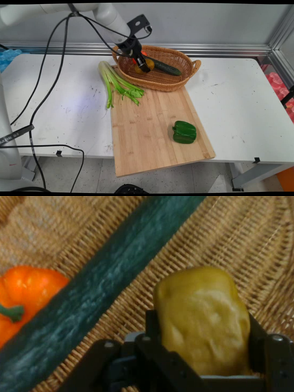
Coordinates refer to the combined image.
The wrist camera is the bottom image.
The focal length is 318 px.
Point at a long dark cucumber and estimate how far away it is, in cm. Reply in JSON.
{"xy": [118, 263], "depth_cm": 23.4}
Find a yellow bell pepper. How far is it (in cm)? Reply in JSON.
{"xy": [202, 316], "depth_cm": 15.7}
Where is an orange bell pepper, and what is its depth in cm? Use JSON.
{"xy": [15, 300], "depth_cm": 23.3}
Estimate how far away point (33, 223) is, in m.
0.285
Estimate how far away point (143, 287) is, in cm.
28.6
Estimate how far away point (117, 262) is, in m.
0.234
